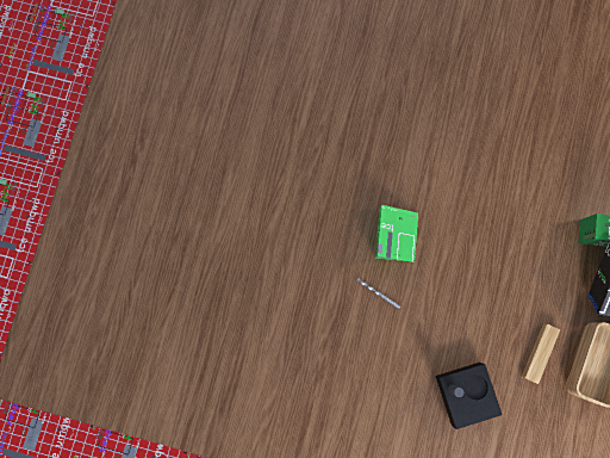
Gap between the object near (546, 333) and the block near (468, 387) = 5.1 cm
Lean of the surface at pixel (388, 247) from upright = 57 deg
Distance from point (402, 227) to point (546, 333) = 25.3 cm
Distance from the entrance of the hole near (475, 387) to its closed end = 0.5 cm
